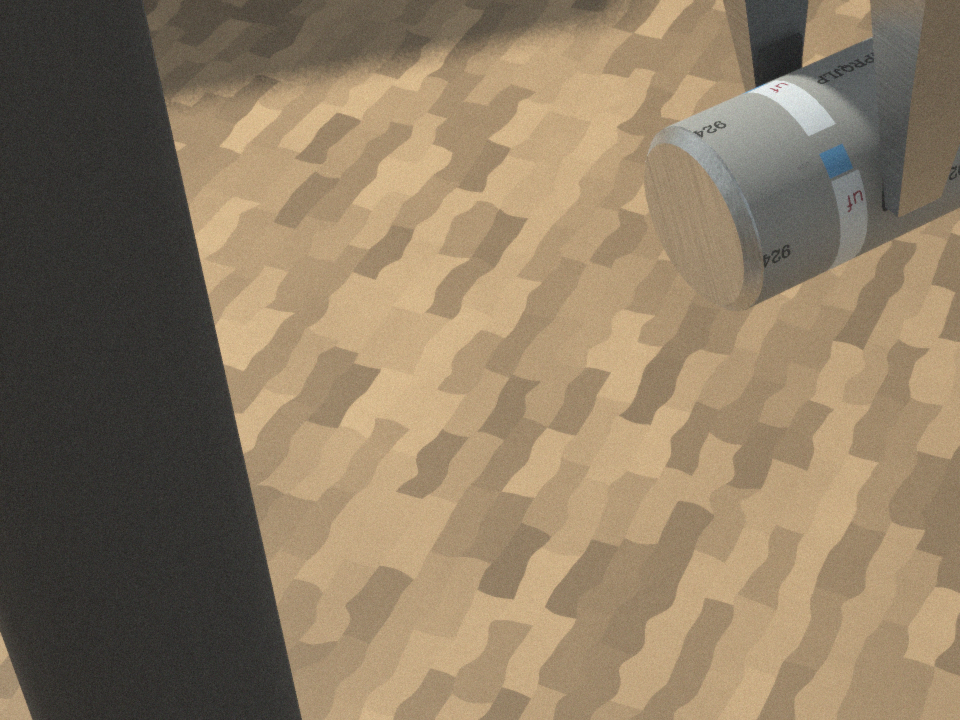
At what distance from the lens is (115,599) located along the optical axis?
0.482 metres

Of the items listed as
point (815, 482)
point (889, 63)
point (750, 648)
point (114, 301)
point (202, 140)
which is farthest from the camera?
point (202, 140)

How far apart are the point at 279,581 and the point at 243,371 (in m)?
0.157

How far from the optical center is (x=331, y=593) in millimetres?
1086

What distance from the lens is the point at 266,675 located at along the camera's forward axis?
0.532 metres

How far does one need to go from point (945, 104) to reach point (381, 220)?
24.30 inches

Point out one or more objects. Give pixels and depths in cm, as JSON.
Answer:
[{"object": "can", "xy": [779, 183], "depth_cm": 75.8}]

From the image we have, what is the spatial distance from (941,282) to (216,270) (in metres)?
0.394

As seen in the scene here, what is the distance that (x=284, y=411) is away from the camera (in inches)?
46.76

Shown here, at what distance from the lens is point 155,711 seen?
1.676ft

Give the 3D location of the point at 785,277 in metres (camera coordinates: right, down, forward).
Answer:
(0.100, -0.027, 0.773)

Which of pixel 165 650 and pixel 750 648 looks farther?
pixel 750 648

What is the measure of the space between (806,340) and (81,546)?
0.815 m

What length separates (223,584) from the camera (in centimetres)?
49.9

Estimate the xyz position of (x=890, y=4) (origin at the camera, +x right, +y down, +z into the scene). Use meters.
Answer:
(0.123, -0.106, 0.706)

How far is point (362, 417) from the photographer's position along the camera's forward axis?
3.889ft

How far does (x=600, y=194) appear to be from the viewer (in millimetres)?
1345

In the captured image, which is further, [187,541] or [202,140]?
[202,140]
